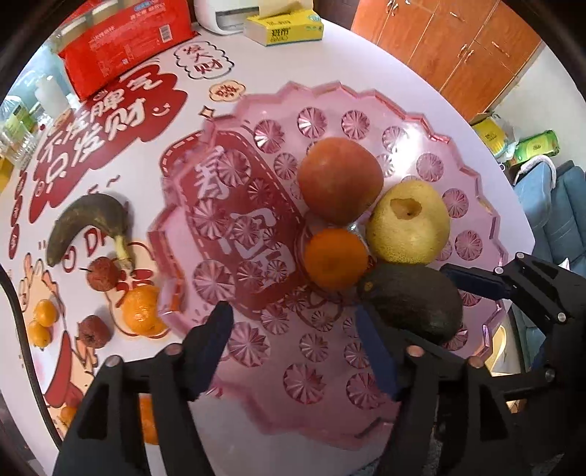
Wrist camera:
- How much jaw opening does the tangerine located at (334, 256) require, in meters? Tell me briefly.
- The tangerine located at (334, 256): about 0.042 m.
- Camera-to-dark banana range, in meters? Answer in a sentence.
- It's 0.154 m away.
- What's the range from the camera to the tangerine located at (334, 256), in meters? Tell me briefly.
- 0.141 m.
